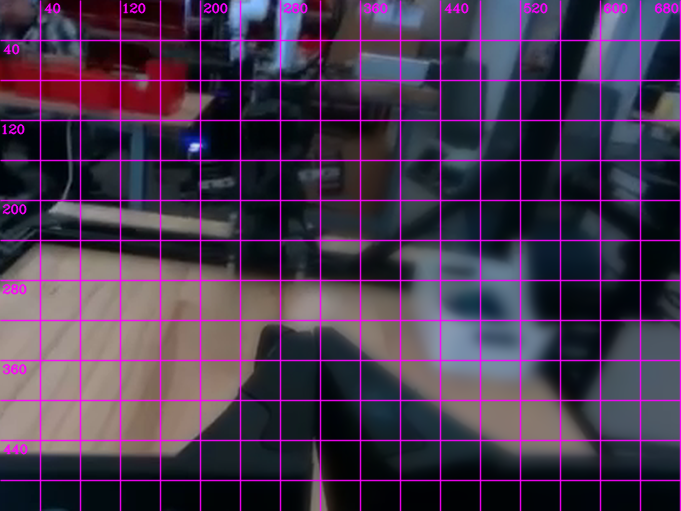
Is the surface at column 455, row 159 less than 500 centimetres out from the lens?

yes

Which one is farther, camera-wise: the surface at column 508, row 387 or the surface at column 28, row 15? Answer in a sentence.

The farther one is the surface at column 28, row 15.

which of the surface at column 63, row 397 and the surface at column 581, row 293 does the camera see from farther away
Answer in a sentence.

I'd go with the surface at column 581, row 293.

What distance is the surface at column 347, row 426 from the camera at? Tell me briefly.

About 7.7 centimetres from the camera.

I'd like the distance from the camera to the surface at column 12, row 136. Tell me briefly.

272.2 centimetres or so.

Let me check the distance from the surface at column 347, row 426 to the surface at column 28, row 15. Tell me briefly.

Best guess: 371.9 centimetres.

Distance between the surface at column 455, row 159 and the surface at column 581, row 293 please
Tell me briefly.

Somewhere around 208.2 centimetres.

